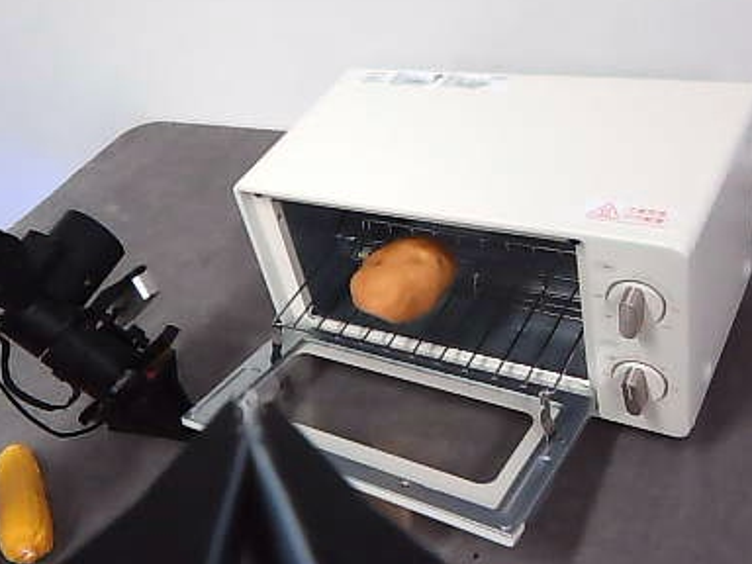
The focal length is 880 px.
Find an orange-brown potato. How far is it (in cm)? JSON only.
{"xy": [400, 282], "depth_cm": 70.6}
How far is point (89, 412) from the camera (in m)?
0.793
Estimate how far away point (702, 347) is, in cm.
62.8
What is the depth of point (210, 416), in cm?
79.8
